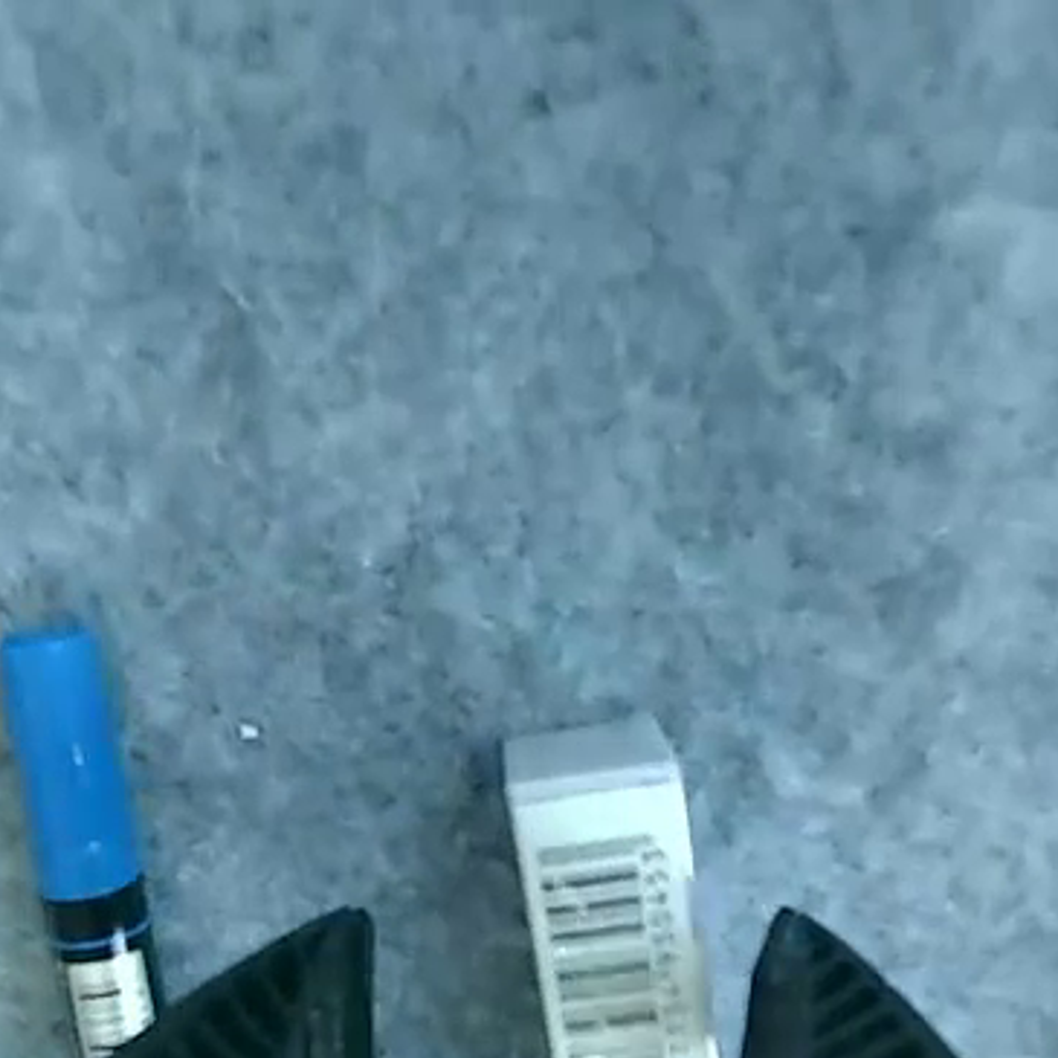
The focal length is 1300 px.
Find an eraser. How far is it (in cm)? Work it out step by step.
Pixel: (627, 1044)
Edge pixels: (550, 1044), (707, 1017)
Apparent span = √((707 − 550)² + (1044 − 1017)²) = 159 px
Actual span ≈ 1.5 cm
Distance = focal length × actual span / apparent span = 1300 × 1.5 / 159 = 12.3 cm
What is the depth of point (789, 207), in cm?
11.8
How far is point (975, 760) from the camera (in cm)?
13.1
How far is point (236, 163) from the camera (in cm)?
11.7
